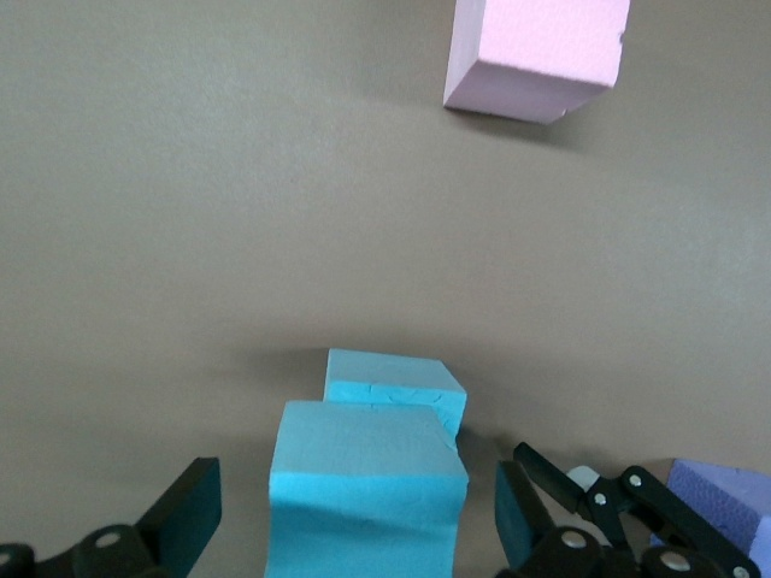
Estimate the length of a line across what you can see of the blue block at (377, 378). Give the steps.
Real size ~ 6.3 cm
Edge pixels: (328, 364), (464, 405)
Size in the image = sqrt((464 - 328)**2 + (405 - 364)**2) = 142 px
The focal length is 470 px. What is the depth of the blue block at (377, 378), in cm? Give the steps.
Depth = focal length * real size / size in the image = 470 * 6.3 / 142 = 20.9 cm
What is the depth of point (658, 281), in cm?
26.8
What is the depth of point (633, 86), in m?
0.252
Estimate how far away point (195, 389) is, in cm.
24.9
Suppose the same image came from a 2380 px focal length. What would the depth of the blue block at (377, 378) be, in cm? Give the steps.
Depth = focal length * real size / size in the image = 2380 * 6.3 / 142 = 105.6 cm
